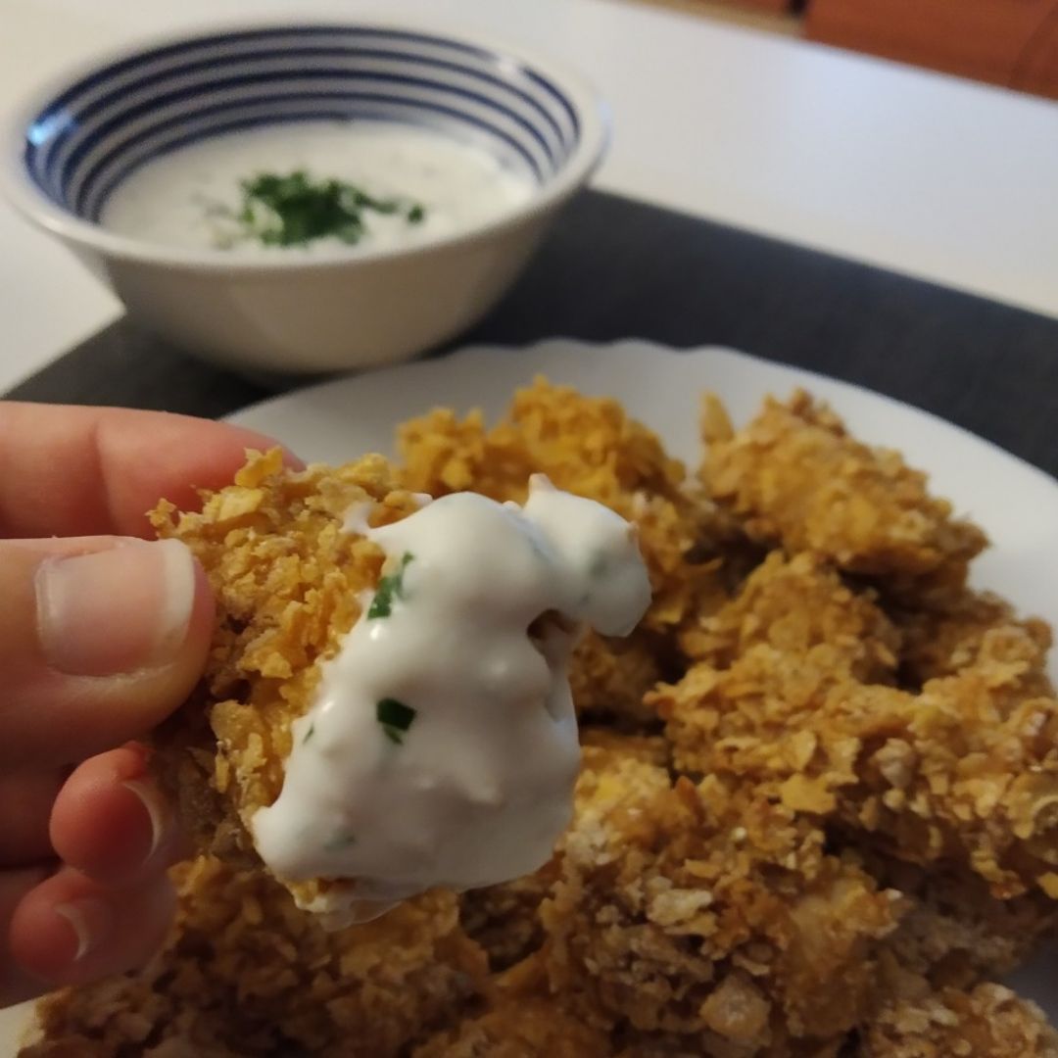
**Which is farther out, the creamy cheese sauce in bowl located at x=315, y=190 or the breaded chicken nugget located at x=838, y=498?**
creamy cheese sauce in bowl

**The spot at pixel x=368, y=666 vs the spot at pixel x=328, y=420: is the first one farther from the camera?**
No.

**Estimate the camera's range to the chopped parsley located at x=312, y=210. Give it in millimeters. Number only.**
390

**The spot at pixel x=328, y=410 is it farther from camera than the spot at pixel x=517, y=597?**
Yes.

